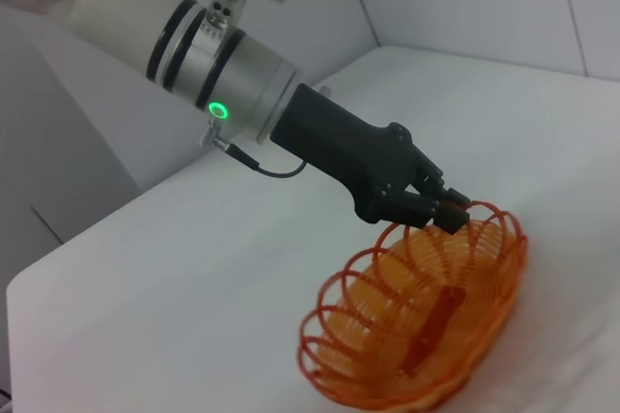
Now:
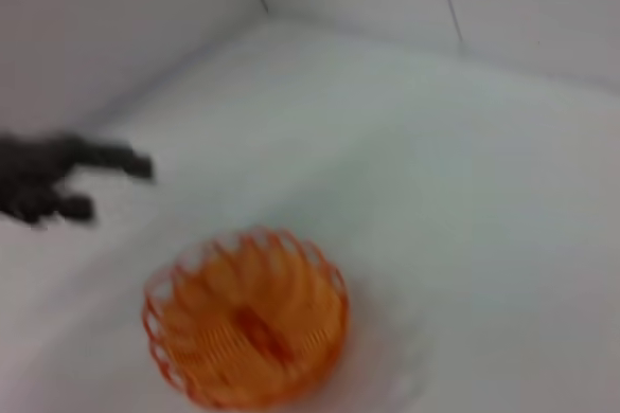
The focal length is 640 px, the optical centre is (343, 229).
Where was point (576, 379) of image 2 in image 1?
out of view
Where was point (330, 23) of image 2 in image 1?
[442, 58]
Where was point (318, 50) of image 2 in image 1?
[430, 82]
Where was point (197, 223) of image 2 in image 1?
[305, 237]
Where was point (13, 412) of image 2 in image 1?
[119, 405]
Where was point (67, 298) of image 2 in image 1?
[177, 302]
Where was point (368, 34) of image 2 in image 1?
[482, 66]
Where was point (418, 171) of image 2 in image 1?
[537, 188]
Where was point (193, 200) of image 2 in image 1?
[302, 216]
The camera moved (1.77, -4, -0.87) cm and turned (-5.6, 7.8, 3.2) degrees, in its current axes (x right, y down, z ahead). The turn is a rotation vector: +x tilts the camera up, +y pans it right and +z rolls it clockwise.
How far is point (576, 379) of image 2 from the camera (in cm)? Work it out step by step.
In image 1: out of view, so can't triangulate
Estimated depth: about 34.0 cm
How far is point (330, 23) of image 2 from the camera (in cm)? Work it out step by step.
In image 1: (442, 58)
Lens distortion: small
With the camera's turn undone = (442, 58) rotated by (5.6, -7.8, -3.2) degrees = (344, -12)
Disparity in y = -12 - 23 = -35 px
Pixels from centre = -12 - 229 = -241 px
Depth = (focal length * move down - pixels from centre * move ahead) / disparity = (640 * (-4) - (-241) * (-0.87)) / (-35) = (-2560 - 209.67) / (-35) = -2769.67 / (-35) = 79.1 cm
